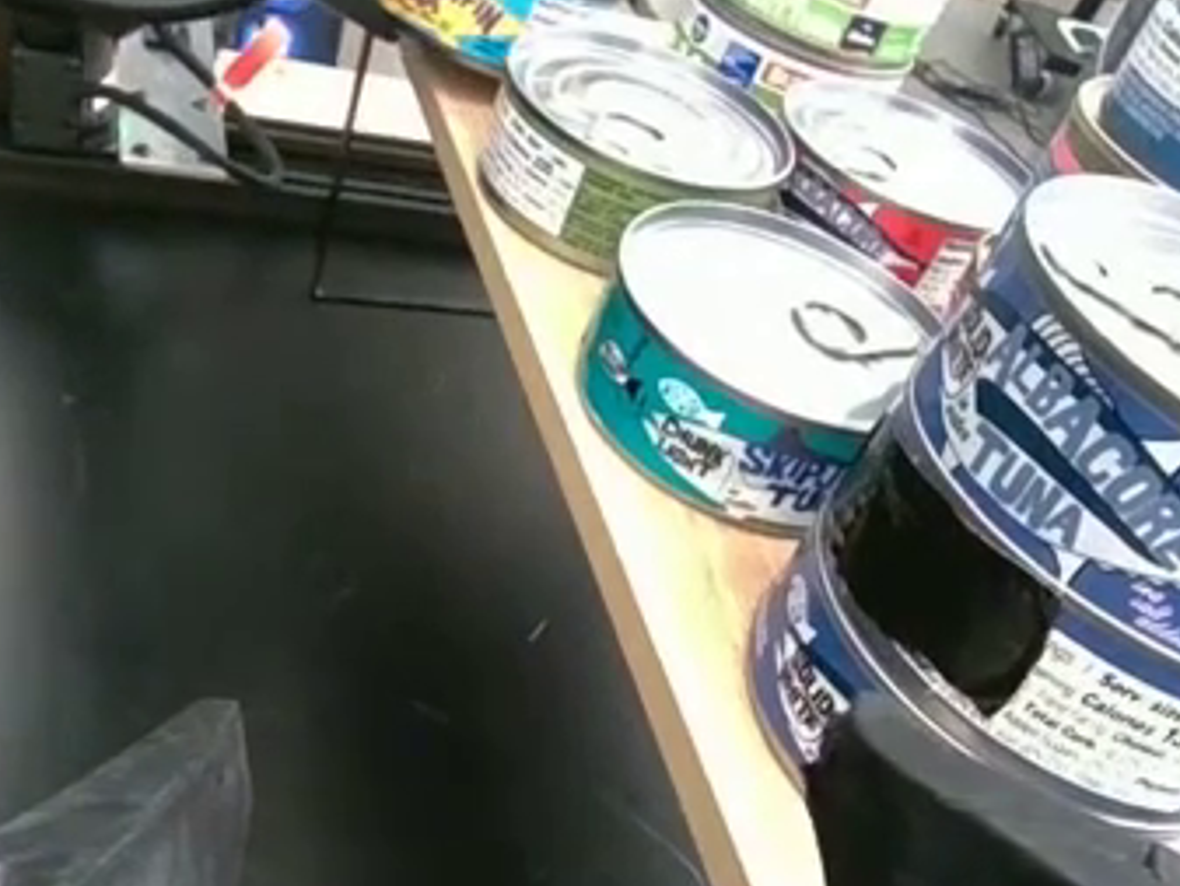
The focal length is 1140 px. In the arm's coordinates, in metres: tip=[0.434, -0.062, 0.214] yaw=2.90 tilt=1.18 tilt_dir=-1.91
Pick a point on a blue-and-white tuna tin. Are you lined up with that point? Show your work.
Blue-and-white tuna tin: at (1143, 733)
Spot straight below the gripper: below the image
Gap right in the image ≈ 0.096 m
Gap up in the image ≈ 0.034 m
Image right, in the arm's axes = (cos(yaw), sin(yaw)) = (cos(2.90), sin(2.90)) = (-0.971, 0.239)
Image up, in the arm's axes = (-sin(yaw), cos(yaw)) = (-0.239, -0.971)
Move = gap right × image right + gap up × image up = 0.096 × (-0.971, 0.239) + 0.034 × (-0.239, -0.971) = (-0.101, -0.010) m
Target = tip + move = (0.434, -0.062) + (-0.101, -0.010) = (0.333, -0.072) m
Distance to move = √((-0.101)² + (-0.010)²) = 0.101 m
Lined up (within 0.02 m)? 0.101 ≥ 0.02, so no
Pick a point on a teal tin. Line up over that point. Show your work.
Teal tin: at (754, 341)
Spot straight below the gripper: below the image
Gap right in the image ≈ 0.067 m
Gap up in the image ≈ 0.149 m
Image right, in the arm's axes = (cos(yaw), sin(yaw)) = (cos(2.90), sin(2.90)) = (-0.971, 0.239)
Image up, in the arm's axes = (-sin(yaw), cos(yaw)) = (-0.239, -0.971)
Move = gap right × image right + gap up × image up = 0.067 × (-0.971, 0.239) + 0.149 × (-0.239, -0.971) = (-0.101, -0.129) m
Target = tip + move = (0.434, -0.062) + (-0.101, -0.129) = (0.333, -0.191) m
Distance to move = √((-0.101)² + (-0.129)²) = 0.164 m
Lined up before moving (within 0.02 m)? 0.164 ≥ 0.02, so no
